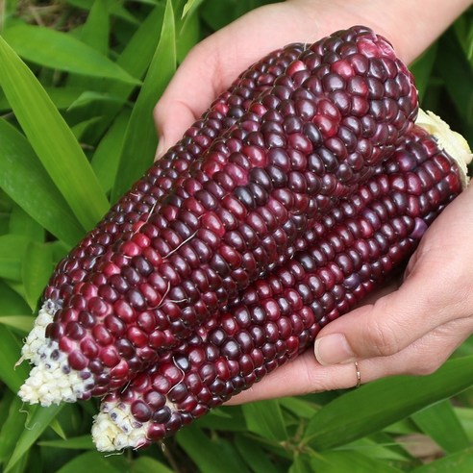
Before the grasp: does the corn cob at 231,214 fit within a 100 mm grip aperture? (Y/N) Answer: Y
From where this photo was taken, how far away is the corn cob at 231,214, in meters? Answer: It's about 0.355 m away.
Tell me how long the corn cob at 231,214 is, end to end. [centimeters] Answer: 18.0 cm or so.
